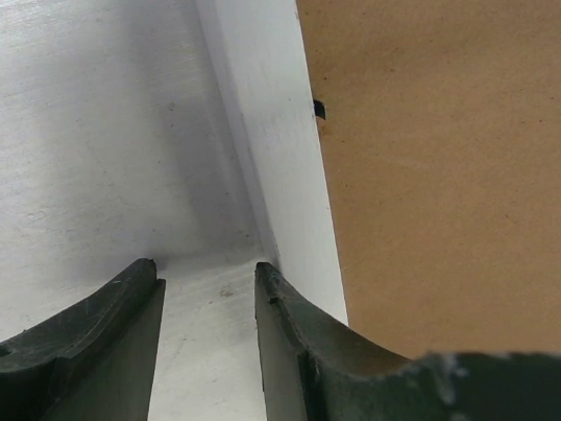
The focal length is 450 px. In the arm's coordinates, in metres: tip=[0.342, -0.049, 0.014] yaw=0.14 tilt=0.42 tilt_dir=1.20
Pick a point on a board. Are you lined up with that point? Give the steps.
Board: at (491, 150)
Going straight down, the gripper lands at: (201, 257)
Error right in the picture: about 0.098 m
Error up in the picture: about 0.035 m
Picture right, in the arm's axes = (cos(yaw), sin(yaw)) = (cos(0.14), sin(0.14)) = (0.990, 0.140)
Picture up, in the arm's axes = (-sin(yaw), cos(yaw)) = (-0.140, 0.990)
Move = error right * picture right + error up * picture up = 0.098 * (0.990, 0.140) + 0.035 * (-0.140, 0.990) = (0.092, 0.048) m
Target = tip + move = (0.342, -0.049) + (0.092, 0.048) = (0.434, -0.001) m
Length of the move = sqrt(0.092^2 + 0.048^2) = 0.104 m
Lined up (within 0.02 m)? 0.104 >= 0.02, so no
